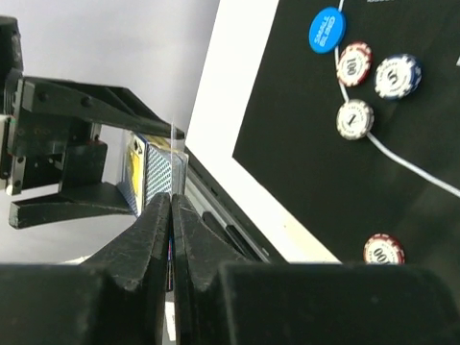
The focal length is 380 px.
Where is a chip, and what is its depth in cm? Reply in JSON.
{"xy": [382, 249], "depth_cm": 35.8}
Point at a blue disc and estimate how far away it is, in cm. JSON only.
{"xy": [326, 31], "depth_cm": 43.0}
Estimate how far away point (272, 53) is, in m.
0.525
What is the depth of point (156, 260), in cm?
8.3
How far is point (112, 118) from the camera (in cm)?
29.3
